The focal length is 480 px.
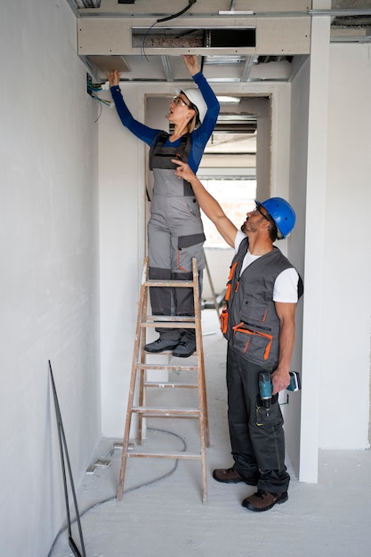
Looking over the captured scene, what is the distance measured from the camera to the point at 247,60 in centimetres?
291

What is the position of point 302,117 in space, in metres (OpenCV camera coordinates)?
(0.71, -0.98, 2.96)

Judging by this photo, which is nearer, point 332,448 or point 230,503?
point 230,503

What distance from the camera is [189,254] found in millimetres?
2924

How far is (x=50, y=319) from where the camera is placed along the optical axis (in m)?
2.20

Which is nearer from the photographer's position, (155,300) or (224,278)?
(155,300)

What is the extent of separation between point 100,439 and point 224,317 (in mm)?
1384

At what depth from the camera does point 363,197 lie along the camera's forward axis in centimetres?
326

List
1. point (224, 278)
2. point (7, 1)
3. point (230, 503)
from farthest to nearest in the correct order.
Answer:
point (224, 278) → point (230, 503) → point (7, 1)

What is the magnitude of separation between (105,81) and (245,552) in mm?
2892

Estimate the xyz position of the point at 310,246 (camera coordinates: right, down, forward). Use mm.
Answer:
(734, -191, 2844)

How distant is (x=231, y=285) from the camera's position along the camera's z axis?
2717 mm

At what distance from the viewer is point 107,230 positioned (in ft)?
11.1

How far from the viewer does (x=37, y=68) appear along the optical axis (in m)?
2.01

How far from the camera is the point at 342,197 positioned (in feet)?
10.7

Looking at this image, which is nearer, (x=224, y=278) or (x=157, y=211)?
(x=157, y=211)

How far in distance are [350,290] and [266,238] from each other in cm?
102

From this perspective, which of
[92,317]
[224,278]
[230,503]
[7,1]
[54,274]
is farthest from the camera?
[224,278]

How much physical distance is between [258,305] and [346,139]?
1433 mm

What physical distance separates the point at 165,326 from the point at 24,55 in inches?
61.6

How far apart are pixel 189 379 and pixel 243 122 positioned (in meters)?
3.12

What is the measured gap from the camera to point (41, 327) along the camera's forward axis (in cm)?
207

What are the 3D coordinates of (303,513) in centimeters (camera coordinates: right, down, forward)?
(63, 126, 258)
